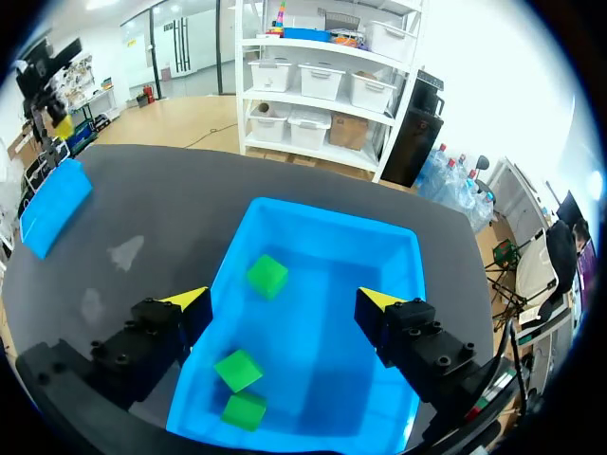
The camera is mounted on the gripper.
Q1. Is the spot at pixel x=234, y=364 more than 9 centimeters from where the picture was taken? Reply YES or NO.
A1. YES

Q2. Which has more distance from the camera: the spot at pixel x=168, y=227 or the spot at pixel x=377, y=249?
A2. the spot at pixel x=168, y=227

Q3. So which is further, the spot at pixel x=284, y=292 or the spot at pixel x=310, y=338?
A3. the spot at pixel x=284, y=292

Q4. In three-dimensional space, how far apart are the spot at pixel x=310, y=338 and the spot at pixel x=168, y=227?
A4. 23.2 centimeters

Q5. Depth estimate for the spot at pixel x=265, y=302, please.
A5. 19.2 centimeters

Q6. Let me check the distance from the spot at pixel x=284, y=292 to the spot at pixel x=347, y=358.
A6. 9.8 centimeters

